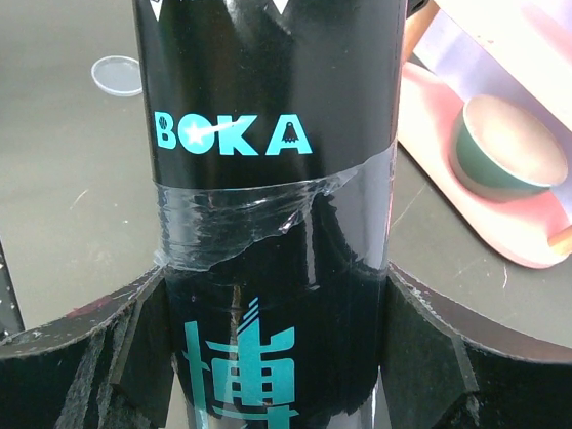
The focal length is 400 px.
how far away is the spot at 434,190 from the spot at 514,238
(Unit: cm) Digits only.
Answer: 11.9
how far away is the spot at 116,362 from the spot at 339,193
(Unit: cm) Digits only.
Answer: 5.8
how far away is the spot at 24,84 from the spot at 335,21
(Unit: cm) Digits only.
Answer: 48.1
camera to the spot at 24,104 distance pls
(Unit: cm) Digits only.
Answer: 42.7
Camera-to-spot at 24,84 range (cm)? Digits only.
Answer: 44.1
